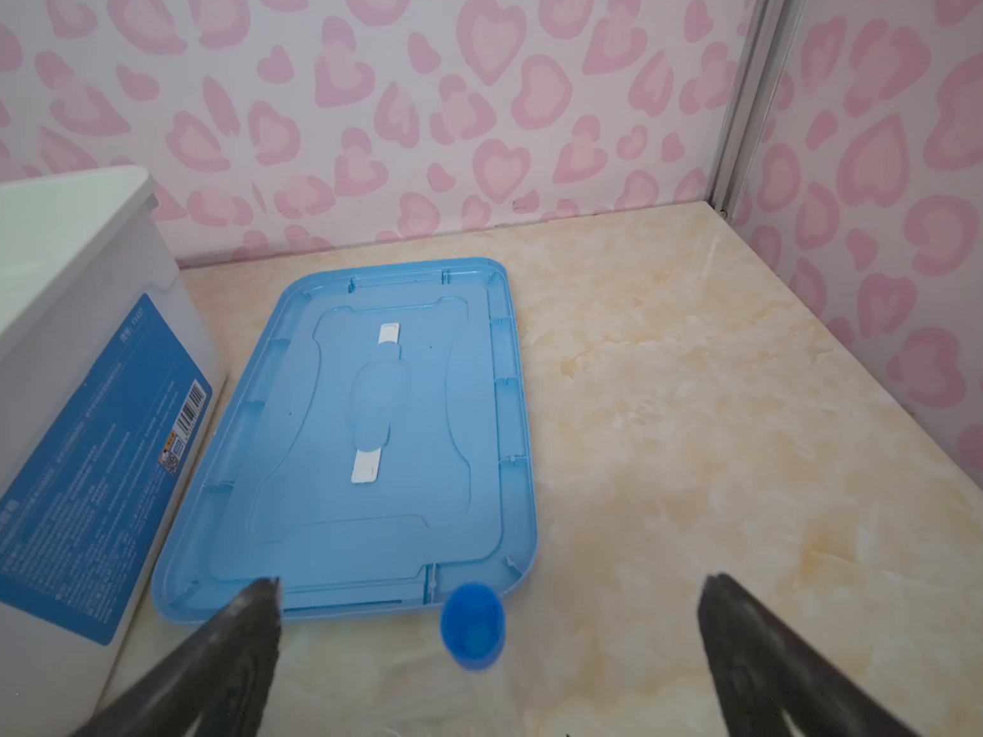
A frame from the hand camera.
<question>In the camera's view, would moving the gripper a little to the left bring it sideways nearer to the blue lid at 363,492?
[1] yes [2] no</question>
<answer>1</answer>
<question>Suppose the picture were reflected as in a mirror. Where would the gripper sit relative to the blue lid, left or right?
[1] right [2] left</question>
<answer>2</answer>
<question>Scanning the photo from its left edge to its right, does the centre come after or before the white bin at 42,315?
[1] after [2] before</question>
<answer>1</answer>
